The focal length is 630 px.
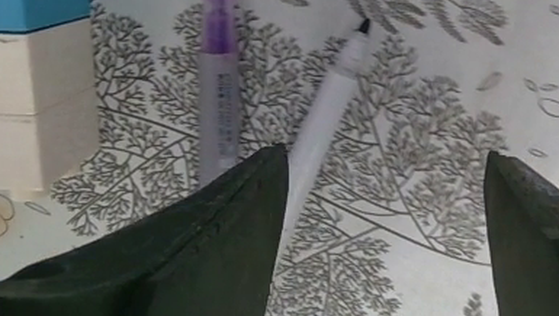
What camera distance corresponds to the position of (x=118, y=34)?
0.589ft

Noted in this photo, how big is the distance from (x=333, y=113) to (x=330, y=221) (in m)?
0.04

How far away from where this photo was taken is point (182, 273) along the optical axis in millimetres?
88

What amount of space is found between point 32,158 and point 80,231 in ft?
0.16

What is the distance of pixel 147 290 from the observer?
78 mm

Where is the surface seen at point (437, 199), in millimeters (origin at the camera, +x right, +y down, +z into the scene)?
(46, 12, 180)

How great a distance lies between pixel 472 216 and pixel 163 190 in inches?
3.59

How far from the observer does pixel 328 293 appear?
7.72 inches

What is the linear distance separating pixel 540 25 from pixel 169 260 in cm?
11.9

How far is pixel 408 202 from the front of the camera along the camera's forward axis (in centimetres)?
18.2

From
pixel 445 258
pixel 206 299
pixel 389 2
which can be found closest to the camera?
pixel 206 299

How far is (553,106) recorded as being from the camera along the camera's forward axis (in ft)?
0.54

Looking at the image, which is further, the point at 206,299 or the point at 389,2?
the point at 389,2

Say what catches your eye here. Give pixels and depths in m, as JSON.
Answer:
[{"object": "black-tipped pen", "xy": [330, 93], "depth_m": 0.167}, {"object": "purple-tipped pen", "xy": [219, 79], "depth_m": 0.168}]

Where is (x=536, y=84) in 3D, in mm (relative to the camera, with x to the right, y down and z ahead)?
(71, -20, 163)

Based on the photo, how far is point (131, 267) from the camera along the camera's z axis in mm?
86

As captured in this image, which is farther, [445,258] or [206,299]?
[445,258]

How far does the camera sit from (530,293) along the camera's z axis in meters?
0.10
